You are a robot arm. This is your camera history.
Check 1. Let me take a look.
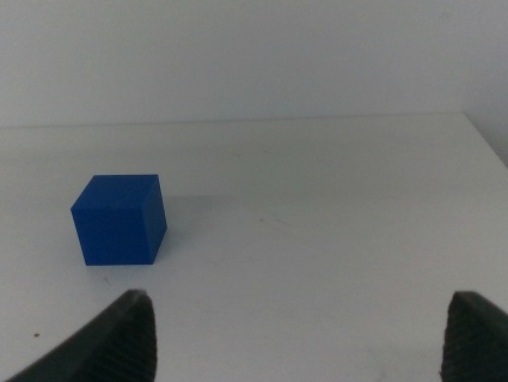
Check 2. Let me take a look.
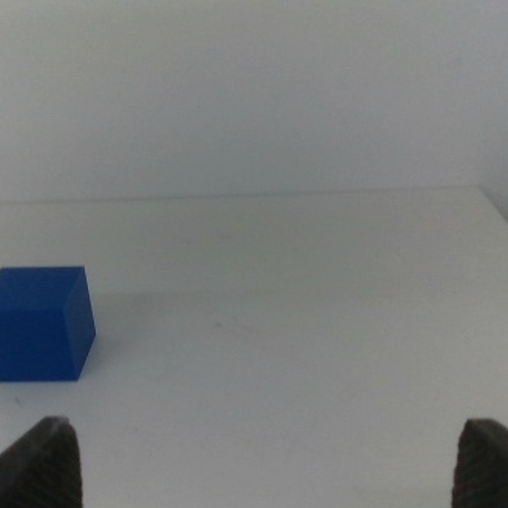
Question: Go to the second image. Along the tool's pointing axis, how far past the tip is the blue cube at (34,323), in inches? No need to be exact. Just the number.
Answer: 10

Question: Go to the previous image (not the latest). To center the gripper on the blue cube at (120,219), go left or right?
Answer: left

